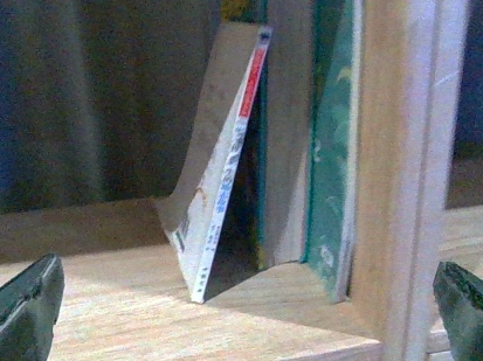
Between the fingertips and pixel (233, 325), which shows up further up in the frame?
In the frame, the fingertips appear further up.
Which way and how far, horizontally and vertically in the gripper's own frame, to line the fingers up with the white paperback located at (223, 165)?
Go 0.6 centimeters right and 10.5 centimeters down.
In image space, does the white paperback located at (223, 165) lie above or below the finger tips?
The white paperback located at (223, 165) appears above the finger tips in the picture.
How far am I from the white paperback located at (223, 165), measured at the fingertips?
Something like 26.5 centimeters.
